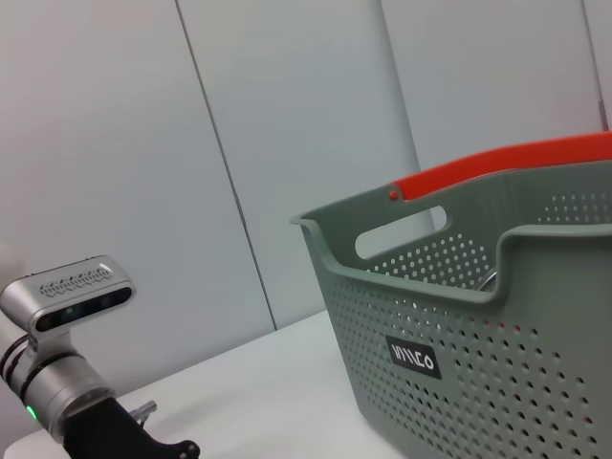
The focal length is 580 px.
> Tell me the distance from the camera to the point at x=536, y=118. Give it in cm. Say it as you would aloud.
Sixty-four centimetres
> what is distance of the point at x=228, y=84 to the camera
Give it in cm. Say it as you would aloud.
Eighty-three centimetres
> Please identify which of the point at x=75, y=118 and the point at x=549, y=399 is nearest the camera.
The point at x=549, y=399
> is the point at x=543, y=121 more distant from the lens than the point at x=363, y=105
No
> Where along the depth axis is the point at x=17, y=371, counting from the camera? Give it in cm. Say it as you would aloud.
Forty-eight centimetres
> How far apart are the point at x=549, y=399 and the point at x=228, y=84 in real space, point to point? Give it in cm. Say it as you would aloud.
Sixty-six centimetres
